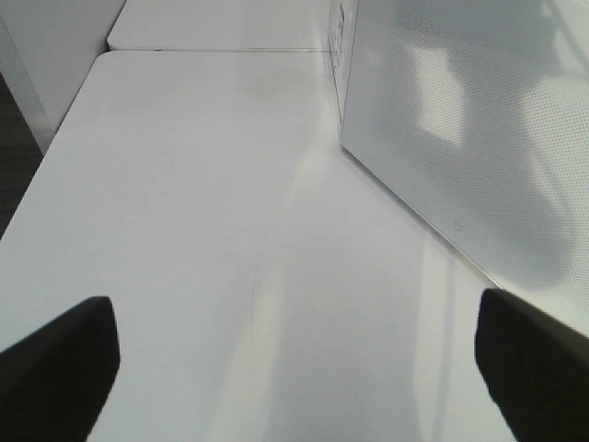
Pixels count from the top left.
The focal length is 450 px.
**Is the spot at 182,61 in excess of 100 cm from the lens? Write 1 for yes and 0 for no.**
0

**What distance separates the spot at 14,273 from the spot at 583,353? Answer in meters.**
About 0.477 m.

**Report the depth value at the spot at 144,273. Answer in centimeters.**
43.8 cm.

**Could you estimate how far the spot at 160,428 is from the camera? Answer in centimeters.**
Roughly 34.2 cm.

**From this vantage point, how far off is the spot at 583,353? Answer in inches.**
3.4 in, roughly.

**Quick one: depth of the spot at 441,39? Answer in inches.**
Roughly 14.6 in from the viewpoint.

